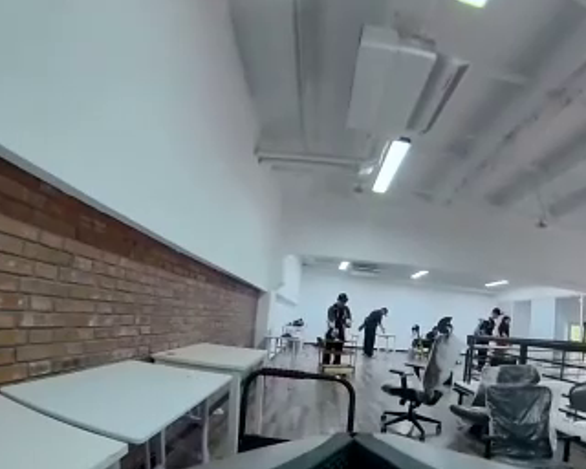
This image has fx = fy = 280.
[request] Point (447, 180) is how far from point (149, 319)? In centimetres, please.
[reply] 420.5 centimetres.
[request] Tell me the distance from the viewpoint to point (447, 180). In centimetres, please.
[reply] 390.0 centimetres.
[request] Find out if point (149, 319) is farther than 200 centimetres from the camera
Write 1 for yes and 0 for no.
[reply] 0
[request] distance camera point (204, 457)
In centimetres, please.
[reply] 111.3 centimetres.
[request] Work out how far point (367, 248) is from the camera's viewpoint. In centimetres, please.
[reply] 442.8 centimetres.
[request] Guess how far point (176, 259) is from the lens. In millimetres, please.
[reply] 1890 millimetres.
